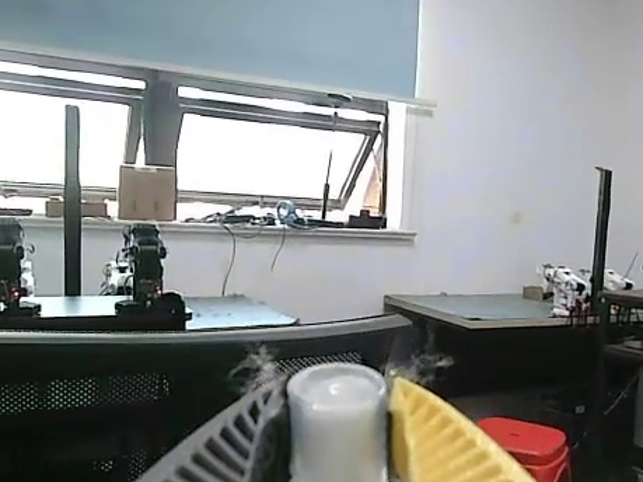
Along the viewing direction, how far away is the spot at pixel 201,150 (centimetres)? About 231.7 centimetres
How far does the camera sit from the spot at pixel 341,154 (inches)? About 99.7 inches
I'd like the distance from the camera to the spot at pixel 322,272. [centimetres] About 246.1 centimetres
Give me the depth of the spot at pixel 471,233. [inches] About 107.6 inches
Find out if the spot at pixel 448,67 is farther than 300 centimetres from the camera No
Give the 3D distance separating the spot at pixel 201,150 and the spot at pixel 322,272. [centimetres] About 64.2 centimetres
